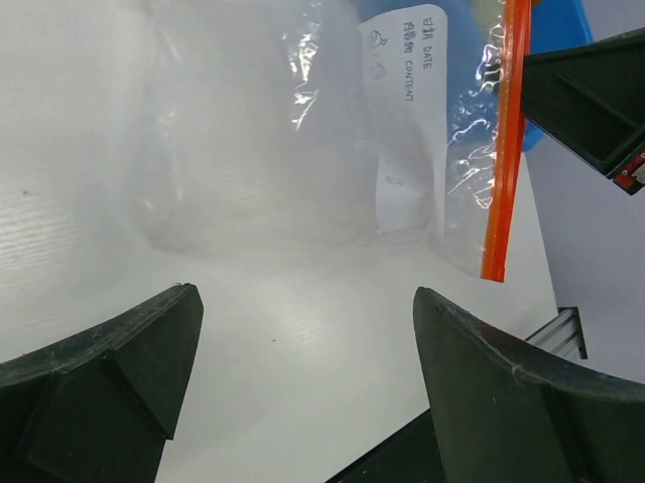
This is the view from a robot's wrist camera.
the surface at 458,463 distance from lens = 0.099 m.
camera-to-surface at 628,295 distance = 0.696 m.
depth to the surface at 297,277 = 0.412 m.
range offset the surface at 167,175 behind the surface at 439,302 = 0.217 m.
